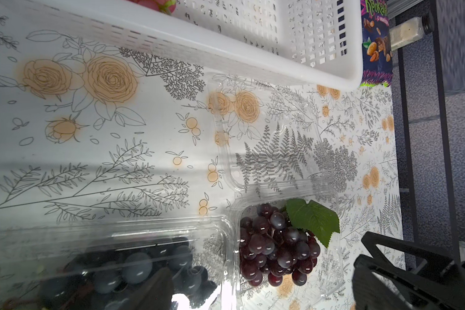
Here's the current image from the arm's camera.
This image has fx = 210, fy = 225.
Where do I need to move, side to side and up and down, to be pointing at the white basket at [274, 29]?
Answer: 22 mm right; 109 mm up
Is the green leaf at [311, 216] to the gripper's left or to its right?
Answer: right
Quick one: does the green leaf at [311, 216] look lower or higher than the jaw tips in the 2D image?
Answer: higher
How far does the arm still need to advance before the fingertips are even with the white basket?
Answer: 295 mm
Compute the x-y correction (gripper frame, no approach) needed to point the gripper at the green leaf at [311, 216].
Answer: 63 mm right; 87 mm down
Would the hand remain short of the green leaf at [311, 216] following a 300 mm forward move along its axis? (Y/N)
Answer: N
